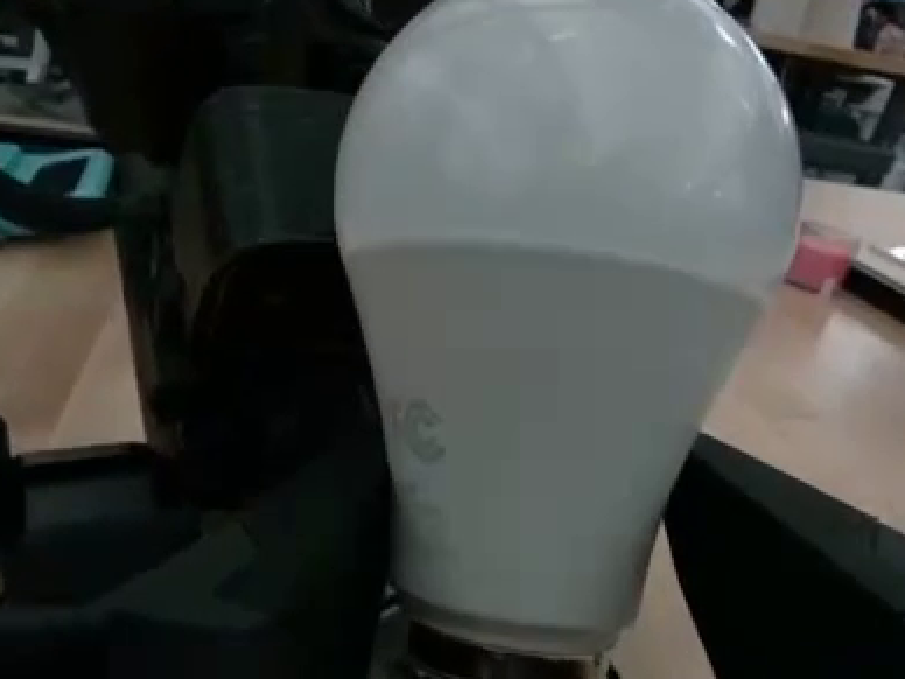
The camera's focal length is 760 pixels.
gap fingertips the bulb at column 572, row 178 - 5 centimetres.
